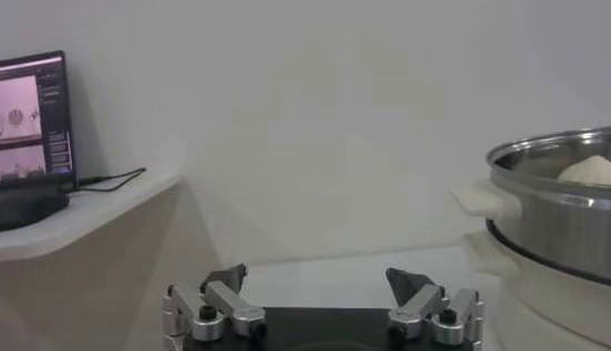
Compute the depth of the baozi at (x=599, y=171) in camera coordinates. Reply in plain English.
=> I'd estimate 403 millimetres.
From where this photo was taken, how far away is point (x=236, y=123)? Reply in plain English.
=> That's 687 millimetres.
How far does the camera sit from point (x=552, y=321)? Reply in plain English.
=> Maybe 307 millimetres.
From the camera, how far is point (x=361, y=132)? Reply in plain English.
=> Approximately 672 millimetres.
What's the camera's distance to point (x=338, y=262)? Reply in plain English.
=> I'd estimate 680 millimetres.
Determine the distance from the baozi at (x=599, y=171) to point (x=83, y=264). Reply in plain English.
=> Close to 892 millimetres.
